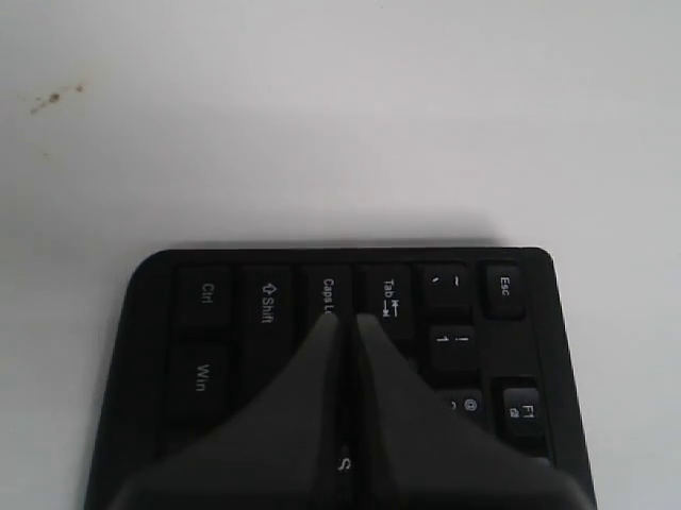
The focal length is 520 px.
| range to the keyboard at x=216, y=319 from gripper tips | 0.06 m. |
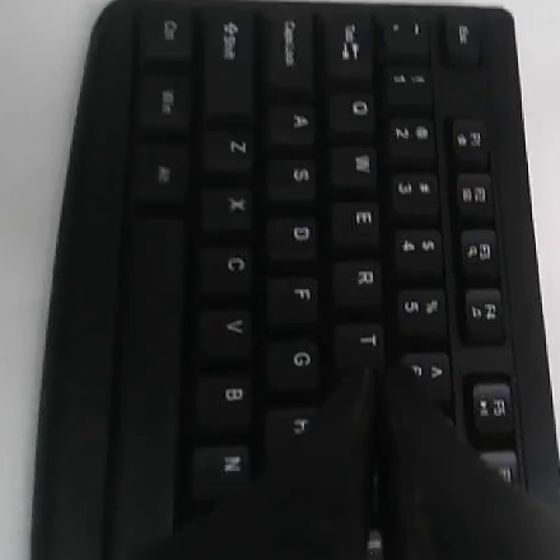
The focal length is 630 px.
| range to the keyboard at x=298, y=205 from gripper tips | 0.09 m. |
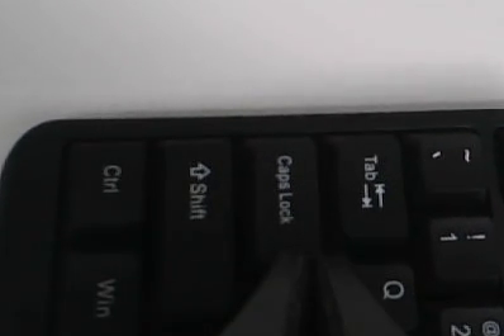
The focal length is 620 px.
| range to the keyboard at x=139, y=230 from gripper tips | 0.04 m. |
